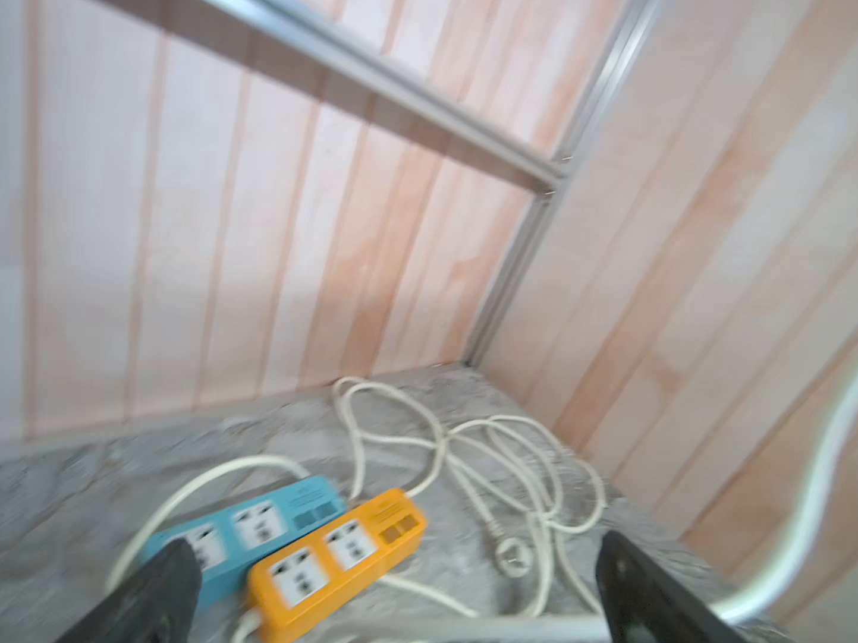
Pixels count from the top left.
<question>Based on this photo, what's the distance between the blue power strip seen at (x=240, y=533) and the orange plastic power strip seen at (x=304, y=580) (inches)? Format: JSON</question>
<answer>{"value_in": 2.4}</answer>
<question>Whats the length of the orange plastic power strip seen at (x=304, y=580)
I need it in inches. Format: JSON</question>
<answer>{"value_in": 6.1}</answer>
